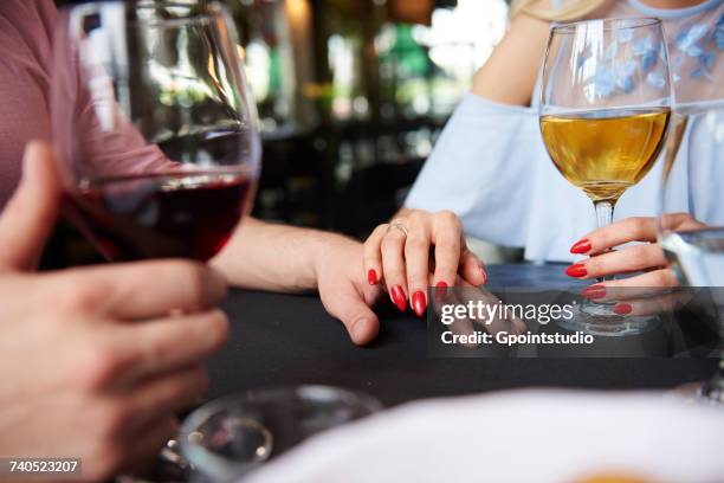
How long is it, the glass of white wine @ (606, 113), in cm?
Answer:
roughly 20.5 cm
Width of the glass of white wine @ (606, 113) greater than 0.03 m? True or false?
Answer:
true
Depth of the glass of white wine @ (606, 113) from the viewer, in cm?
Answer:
roughly 74.2 cm
